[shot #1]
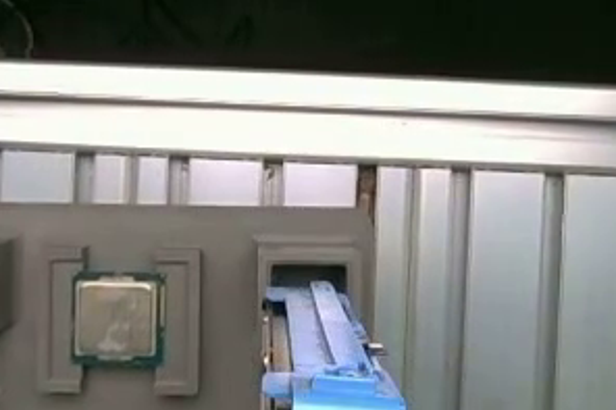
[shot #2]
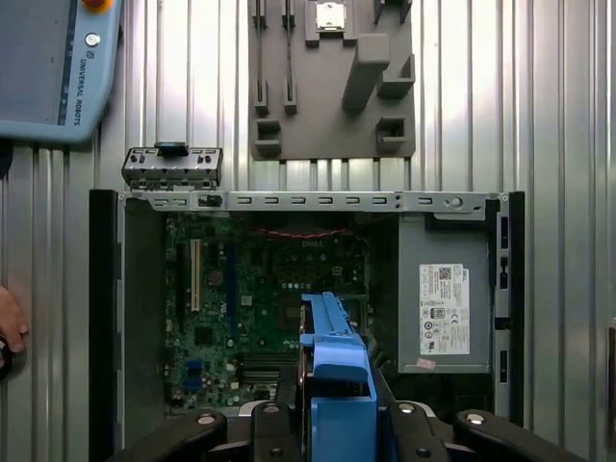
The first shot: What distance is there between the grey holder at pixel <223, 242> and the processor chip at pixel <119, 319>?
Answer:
~5.2 cm.
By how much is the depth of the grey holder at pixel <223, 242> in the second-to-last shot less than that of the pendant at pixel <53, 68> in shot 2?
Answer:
11.4 cm.
